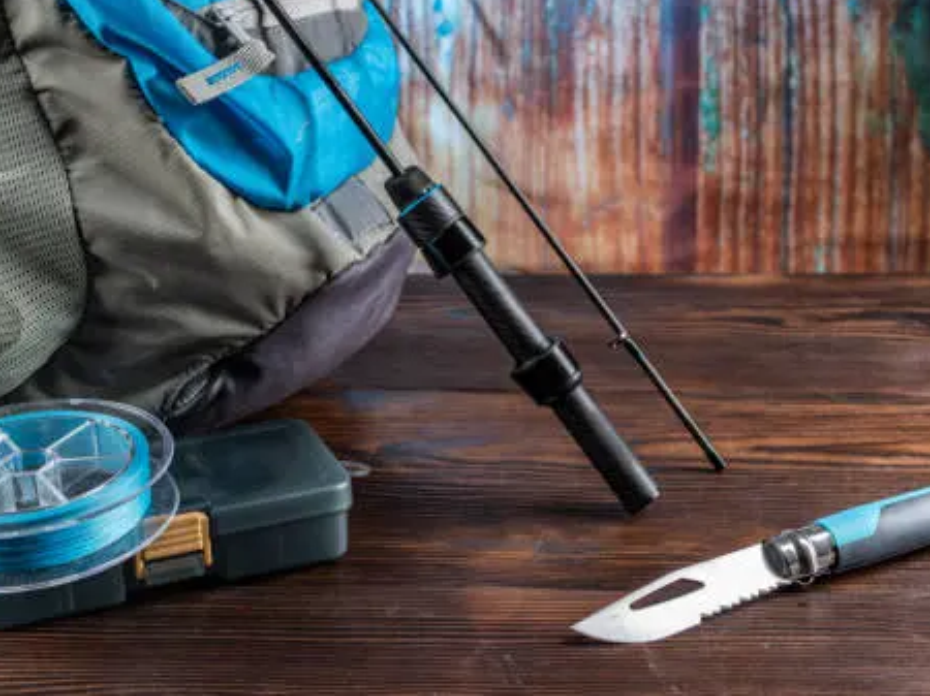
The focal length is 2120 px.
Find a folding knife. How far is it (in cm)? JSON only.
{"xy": [827, 550], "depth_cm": 76.4}
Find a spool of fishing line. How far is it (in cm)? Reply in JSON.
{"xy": [27, 496], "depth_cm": 75.6}
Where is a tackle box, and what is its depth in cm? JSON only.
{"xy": [218, 523], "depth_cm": 75.8}
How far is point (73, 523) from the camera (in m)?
0.731
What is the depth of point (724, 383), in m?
0.937
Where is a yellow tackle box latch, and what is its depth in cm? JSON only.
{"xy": [176, 552], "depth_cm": 75.2}
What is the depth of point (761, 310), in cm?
102.6
